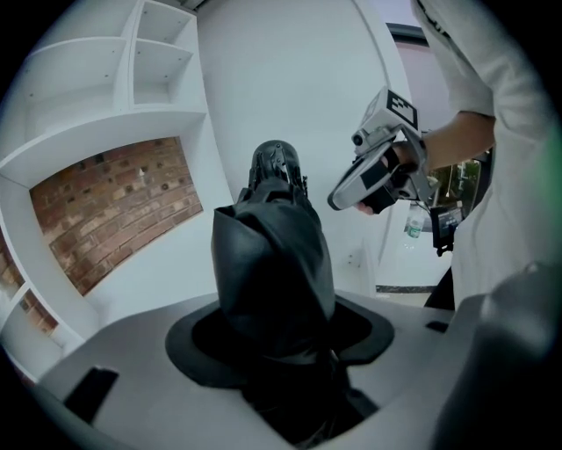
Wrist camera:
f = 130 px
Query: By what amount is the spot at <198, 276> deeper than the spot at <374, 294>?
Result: The extra depth of the spot at <198, 276> over the spot at <374, 294> is 141 mm.
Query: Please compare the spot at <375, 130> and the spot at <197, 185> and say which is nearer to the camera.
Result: Looking at the spot at <375, 130> and the spot at <197, 185>, what sits nearer the lens is the spot at <375, 130>.
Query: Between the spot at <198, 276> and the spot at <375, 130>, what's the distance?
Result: Measured in 3D, the distance from the spot at <198, 276> to the spot at <375, 130> is 533 mm.
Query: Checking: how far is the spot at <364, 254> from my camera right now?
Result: The spot at <364, 254> is at a depth of 323 mm.
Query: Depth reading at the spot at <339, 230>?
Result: The camera's distance to the spot at <339, 230> comes out to 764 mm.
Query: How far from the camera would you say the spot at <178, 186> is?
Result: From the lens, the spot at <178, 186> is about 614 mm away.
